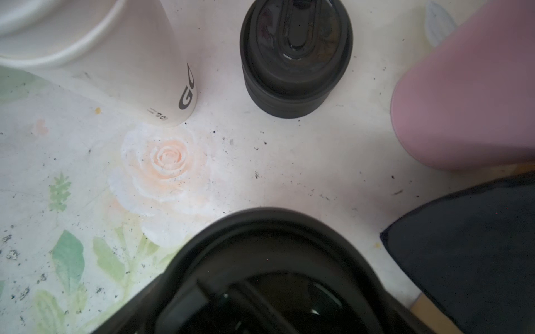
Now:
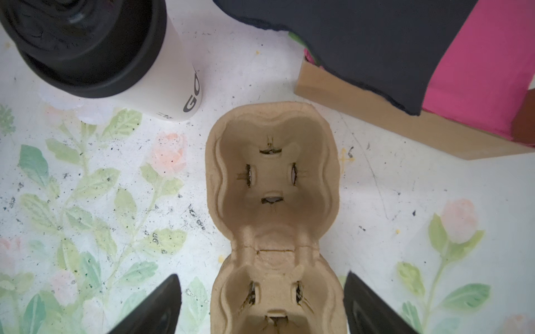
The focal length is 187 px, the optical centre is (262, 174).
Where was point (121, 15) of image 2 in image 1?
moved
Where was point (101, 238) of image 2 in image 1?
out of view
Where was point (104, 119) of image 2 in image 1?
[169, 243]
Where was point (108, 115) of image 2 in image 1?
[175, 241]
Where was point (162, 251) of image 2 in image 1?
out of view
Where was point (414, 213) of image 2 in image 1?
out of view
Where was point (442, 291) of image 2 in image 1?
out of view
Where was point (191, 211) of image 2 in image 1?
out of view
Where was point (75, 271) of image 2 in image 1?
out of view
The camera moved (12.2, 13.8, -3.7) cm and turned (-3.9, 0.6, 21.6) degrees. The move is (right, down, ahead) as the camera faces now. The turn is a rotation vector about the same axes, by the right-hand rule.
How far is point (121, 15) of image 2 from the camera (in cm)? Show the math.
Same point in image 1: it moved, so can't triangulate
Estimated depth: about 9.6 cm
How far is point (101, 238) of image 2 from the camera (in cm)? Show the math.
Same point in image 1: out of view, so can't triangulate
Estimated depth: about 21.7 cm
